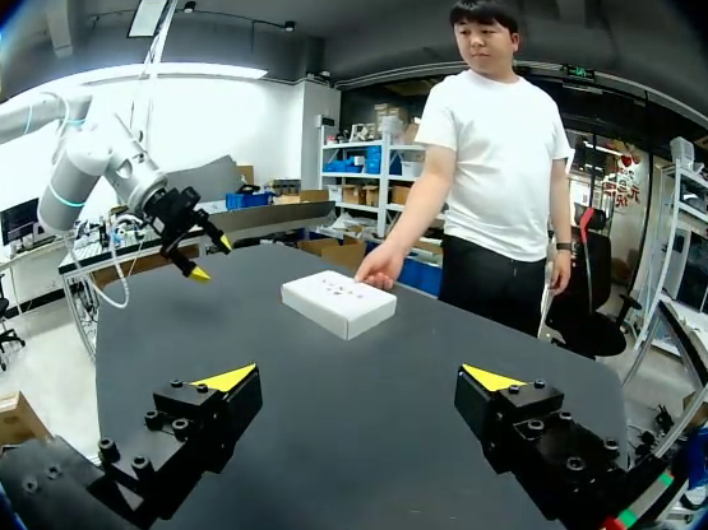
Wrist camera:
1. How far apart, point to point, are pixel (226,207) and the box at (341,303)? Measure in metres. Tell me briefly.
Close to 2.40m.
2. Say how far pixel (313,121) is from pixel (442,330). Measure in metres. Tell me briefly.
~3.88m
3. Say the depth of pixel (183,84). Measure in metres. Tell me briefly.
The depth is 2.25m.
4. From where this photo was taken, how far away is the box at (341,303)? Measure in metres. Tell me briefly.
About 0.49m from the camera.
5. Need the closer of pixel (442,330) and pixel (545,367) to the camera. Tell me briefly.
It looks like pixel (545,367) is nearer.
